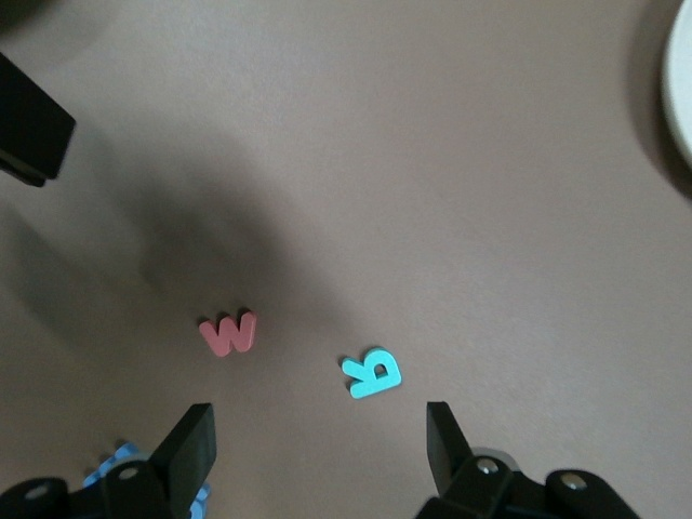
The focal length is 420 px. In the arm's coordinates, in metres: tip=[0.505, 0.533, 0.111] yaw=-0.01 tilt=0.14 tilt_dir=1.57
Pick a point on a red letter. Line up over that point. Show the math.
Red letter: pixel (228, 331)
Spot straight below the gripper: (330, 355)
Gap right in the image ≈ -0.065 m
Gap up in the image ≈ 0.017 m
Image right, in the arm's axes = (cos(yaw), sin(yaw)) = (cos(-0.01), sin(-0.01)) = (1.000, -0.010)
Image up, in the arm's axes = (-sin(yaw), cos(yaw)) = (0.010, 1.000)
Move = gap right × image right + gap up × image up = -0.065 × (1.000, -0.010) + 0.017 × (0.010, 1.000) = (-0.065, 0.018) m
New position = tip + move = (0.505, 0.533) + (-0.065, 0.018) = (0.440, 0.551) m
Distance to move = √((-0.065)² + 0.018²) = 0.067 m
Lined up before moving (within 0.02 m)? 0.067 ≥ 0.02, so no
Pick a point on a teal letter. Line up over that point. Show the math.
Teal letter: pixel (371, 373)
Spot straight below the gripper: (330, 355)
Gap right in the image ≈ 0.026 m
Gap up in the image ≈ -0.011 m
Image right, in the arm's axes = (cos(yaw), sin(yaw)) = (cos(-0.01), sin(-0.01)) = (1.000, -0.010)
Image up, in the arm's axes = (-sin(yaw), cos(yaw)) = (0.010, 1.000)
Move = gap right × image right + gap up × image up = 0.026 × (1.000, -0.010) + (-0.011) × (0.010, 1.000) = (0.026, -0.011) m
New position = tip + move = (0.505, 0.533) + (0.026, -0.011) = (0.531, 0.522) m
Distance to move = √(0.026² + (-0.011)²) = 0.028 m
Lined up before moving (within 0.02 m)? 0.028 ≥ 0.02, so no
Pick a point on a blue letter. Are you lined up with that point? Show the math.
Blue letter: pixel (118, 453)
Spot straight below the gripper: (330, 355)
Gap right in the image ≈ -0.137 m
Gap up in the image ≈ -0.060 m
Image right, in the arm's axes = (cos(yaw), sin(yaw)) = (cos(-0.01), sin(-0.01)) = (1.000, -0.010)
Image up, in the arm's axes = (-sin(yaw), cos(yaw)) = (0.010, 1.000)
Move = gap right × image right + gap up × image up = -0.137 × (1.000, -0.010) + (-0.060) × (0.010, 1.000) = (-0.138, -0.059) m
New position = tip + move = (0.505, 0.533) + (-0.138, -0.059) = (0.367, 0.474) m
Distance to move = √((-0.138)² + (-0.059)²) = 0.150 m
Lined up (within 0.02 m)? 0.150 ≥ 0.02, so no
